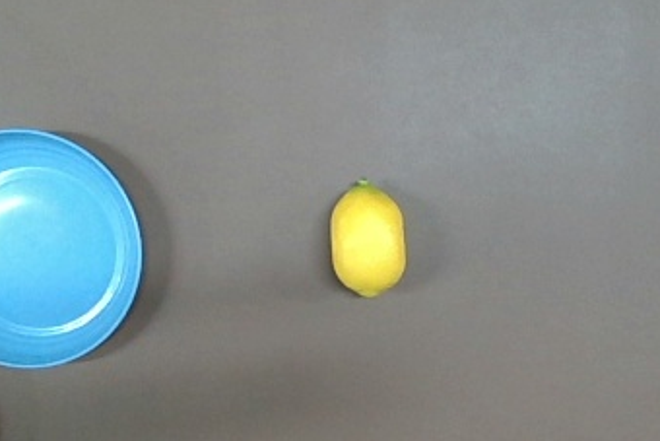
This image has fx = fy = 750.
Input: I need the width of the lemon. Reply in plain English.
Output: A grasp on the lemon requires a jaw opening of about 0.056 meters.
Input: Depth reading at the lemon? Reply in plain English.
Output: The camera sees the lemon at a depth of 0.576 meters.
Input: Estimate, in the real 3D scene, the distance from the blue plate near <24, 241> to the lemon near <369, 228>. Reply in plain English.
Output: Straight-line distance, the blue plate near <24, 241> to the lemon near <369, 228>: 0.297 meters.
